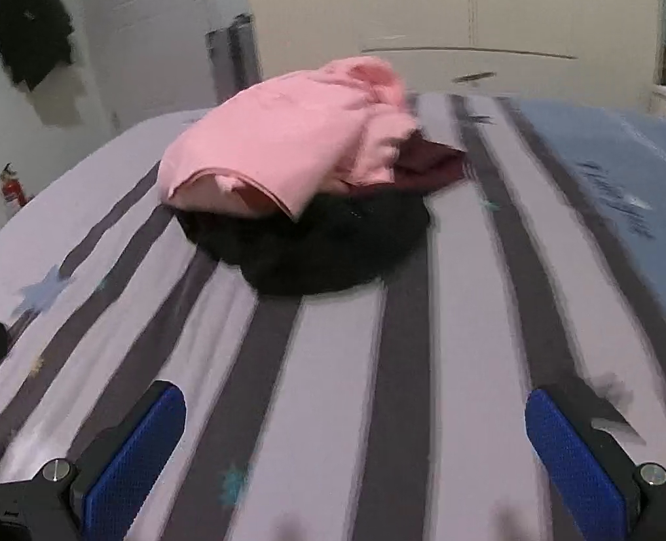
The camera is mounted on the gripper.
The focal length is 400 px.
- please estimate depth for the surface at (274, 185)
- Roughly 332 mm.
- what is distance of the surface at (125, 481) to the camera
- Roughly 74 mm.
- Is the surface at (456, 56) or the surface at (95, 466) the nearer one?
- The surface at (95, 466).
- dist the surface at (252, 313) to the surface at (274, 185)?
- Roughly 108 mm.
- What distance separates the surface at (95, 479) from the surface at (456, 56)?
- Roughly 1487 mm.
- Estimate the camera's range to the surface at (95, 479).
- Roughly 66 mm.
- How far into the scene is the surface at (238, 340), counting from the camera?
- Roughly 290 mm.
